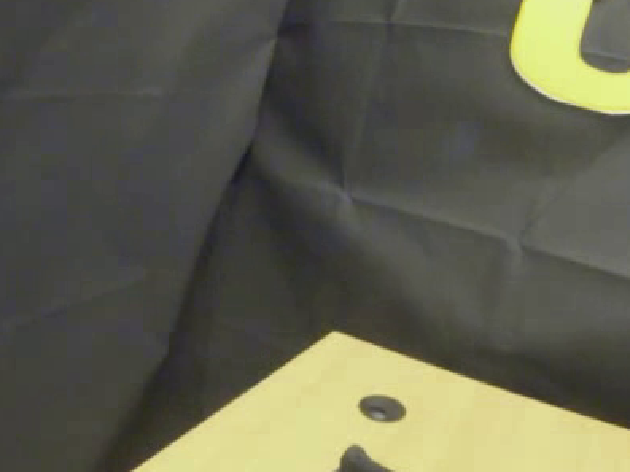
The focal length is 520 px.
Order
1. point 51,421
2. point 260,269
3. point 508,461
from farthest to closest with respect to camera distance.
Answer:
point 260,269
point 51,421
point 508,461

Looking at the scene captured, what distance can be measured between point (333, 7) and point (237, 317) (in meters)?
0.878

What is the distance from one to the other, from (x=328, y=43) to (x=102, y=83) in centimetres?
48.2

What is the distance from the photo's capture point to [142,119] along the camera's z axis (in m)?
0.949

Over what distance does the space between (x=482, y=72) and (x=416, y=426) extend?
0.695 m

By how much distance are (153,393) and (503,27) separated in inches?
47.41

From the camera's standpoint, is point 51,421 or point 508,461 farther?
point 51,421

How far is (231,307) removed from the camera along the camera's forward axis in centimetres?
130.6

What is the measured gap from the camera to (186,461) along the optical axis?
0.476 m

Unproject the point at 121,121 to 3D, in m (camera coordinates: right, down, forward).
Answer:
(-0.377, -0.258, 0.910)

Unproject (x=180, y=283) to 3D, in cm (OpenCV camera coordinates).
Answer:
(-32.6, 11.7, 119.5)

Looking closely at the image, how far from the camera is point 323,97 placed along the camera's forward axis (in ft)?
3.481

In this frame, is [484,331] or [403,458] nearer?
[403,458]

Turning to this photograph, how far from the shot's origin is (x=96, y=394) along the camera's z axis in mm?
1010

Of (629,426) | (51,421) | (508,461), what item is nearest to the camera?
(508,461)

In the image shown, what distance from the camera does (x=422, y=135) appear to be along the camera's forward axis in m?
0.928

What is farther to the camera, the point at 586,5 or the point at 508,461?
the point at 586,5

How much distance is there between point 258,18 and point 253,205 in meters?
0.508

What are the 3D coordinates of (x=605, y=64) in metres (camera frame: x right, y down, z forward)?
(0.452, -0.354, 0.712)

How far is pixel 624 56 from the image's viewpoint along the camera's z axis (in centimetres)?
69.1

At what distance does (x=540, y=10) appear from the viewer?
2.529 ft

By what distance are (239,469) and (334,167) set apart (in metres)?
0.745

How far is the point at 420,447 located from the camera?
1.726ft
